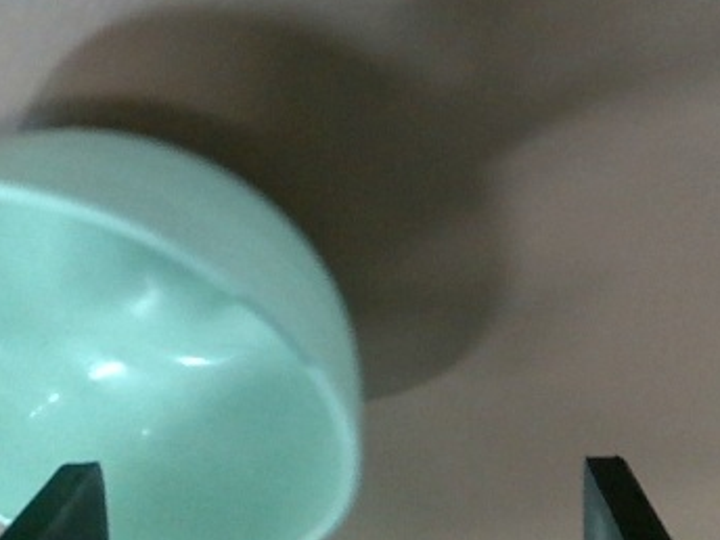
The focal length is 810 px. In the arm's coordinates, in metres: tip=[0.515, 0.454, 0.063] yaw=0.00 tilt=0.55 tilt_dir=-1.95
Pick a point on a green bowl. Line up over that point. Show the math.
Green bowl: at (70, 296)
Going straight down, the gripper lands at: (416, 248)
Offset right in the image ≈ -0.102 m
Offset up in the image ≈ -0.025 m
Image right, in the arm's axes = (cos(yaw), sin(yaw)) = (cos(0.00), sin(0.00)) = (1.000, 0.000)
Image up, in the arm's axes = (-sin(yaw), cos(yaw)) = (0.000, 1.000)
Move = offset right × image right + offset up × image up = -0.102 × (1.000, 0.000) + (-0.025) × (0.000, 1.000) = (-0.102, -0.025) m
Goal = tip + move = (0.515, 0.454) + (-0.102, -0.025) = (0.413, 0.429) m
Length of the move = √((-0.102)² + (-0.025)²) = 0.105 m
Lined up before moving (within 0.02 m)? 0.105 ≥ 0.02, so no
